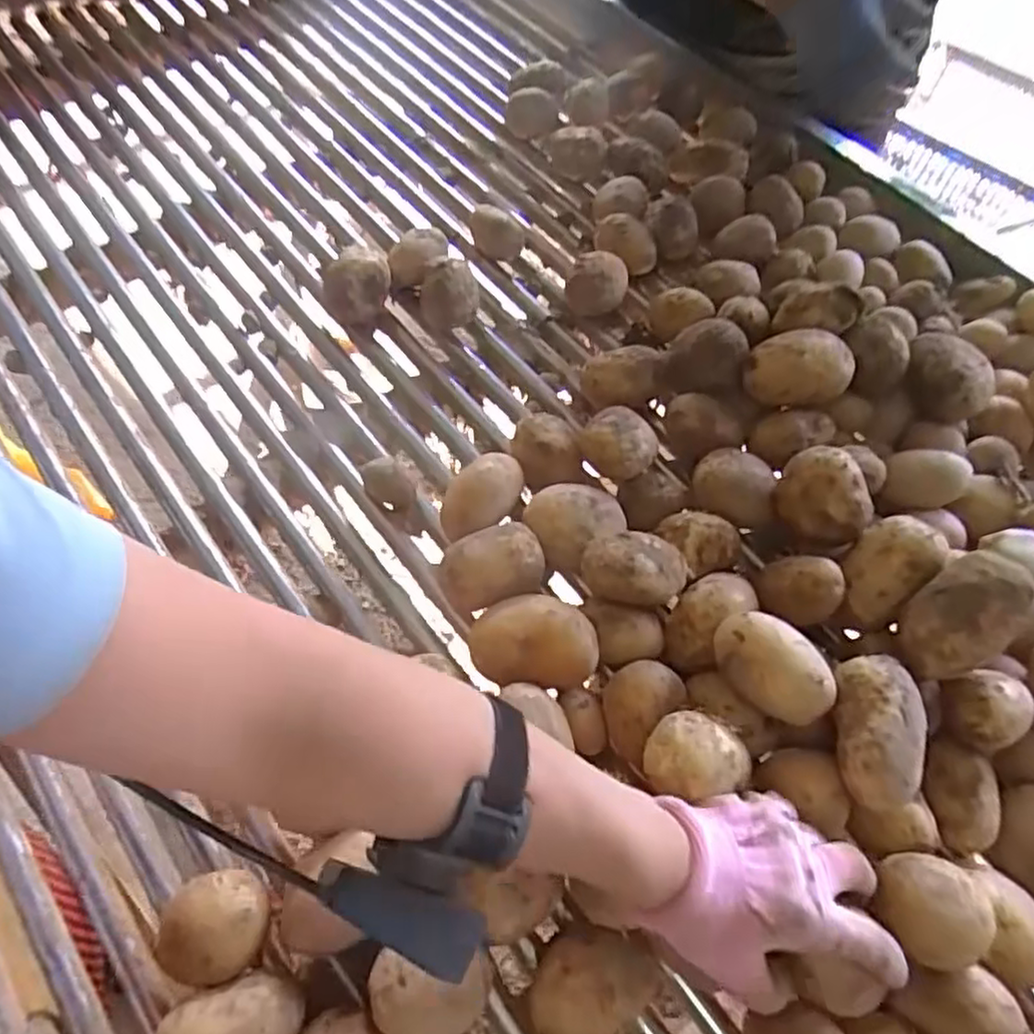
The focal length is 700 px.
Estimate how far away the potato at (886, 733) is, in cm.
40.8
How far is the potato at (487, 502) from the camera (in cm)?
53.7
